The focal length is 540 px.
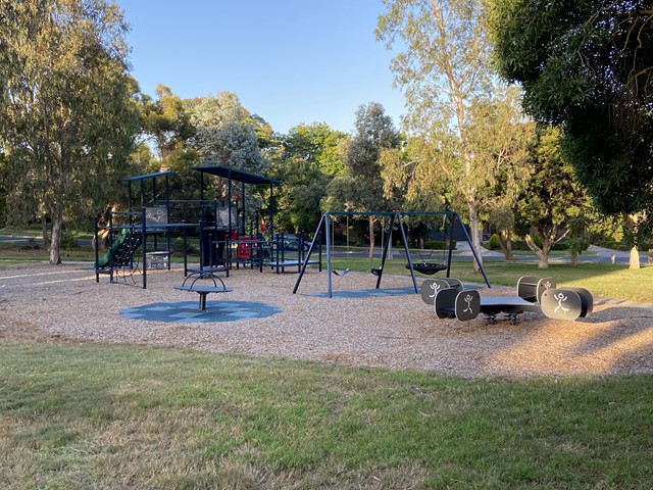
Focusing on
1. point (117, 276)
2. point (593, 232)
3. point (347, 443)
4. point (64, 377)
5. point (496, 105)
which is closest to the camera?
point (347, 443)

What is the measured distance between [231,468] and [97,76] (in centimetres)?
2395

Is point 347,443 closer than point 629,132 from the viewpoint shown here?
Yes

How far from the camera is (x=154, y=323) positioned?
30.4 ft

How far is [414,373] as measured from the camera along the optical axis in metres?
5.70

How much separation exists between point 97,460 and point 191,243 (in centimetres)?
3313

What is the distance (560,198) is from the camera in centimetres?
2402

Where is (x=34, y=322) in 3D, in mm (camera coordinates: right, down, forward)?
(-5041, 1328, 9297)

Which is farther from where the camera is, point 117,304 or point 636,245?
point 117,304

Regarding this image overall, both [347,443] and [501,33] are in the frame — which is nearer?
[347,443]

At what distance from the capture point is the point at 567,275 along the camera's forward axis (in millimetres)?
20594

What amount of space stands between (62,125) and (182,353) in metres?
20.2

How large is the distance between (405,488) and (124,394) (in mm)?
2718

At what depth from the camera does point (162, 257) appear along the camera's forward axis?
22.0 metres

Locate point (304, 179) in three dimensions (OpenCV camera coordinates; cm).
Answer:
(-185, -555, 4550)

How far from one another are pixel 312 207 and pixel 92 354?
36133 millimetres

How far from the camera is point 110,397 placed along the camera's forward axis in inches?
179

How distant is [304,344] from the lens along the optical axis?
24.6 ft

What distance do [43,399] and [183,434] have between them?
60.3 inches

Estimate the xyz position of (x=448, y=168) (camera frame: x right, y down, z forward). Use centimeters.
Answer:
(478, -298, 2112)

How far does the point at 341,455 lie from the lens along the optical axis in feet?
11.1

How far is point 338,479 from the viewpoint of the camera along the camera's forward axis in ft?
10.1

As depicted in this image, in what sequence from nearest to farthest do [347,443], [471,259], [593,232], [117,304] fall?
[347,443], [593,232], [117,304], [471,259]
